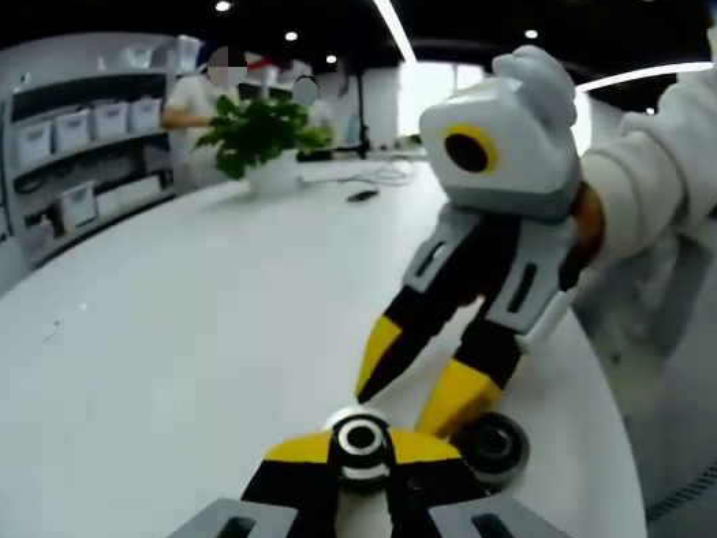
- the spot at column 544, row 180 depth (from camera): 104 millimetres
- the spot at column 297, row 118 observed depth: 677 millimetres
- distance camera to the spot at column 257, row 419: 143 millimetres
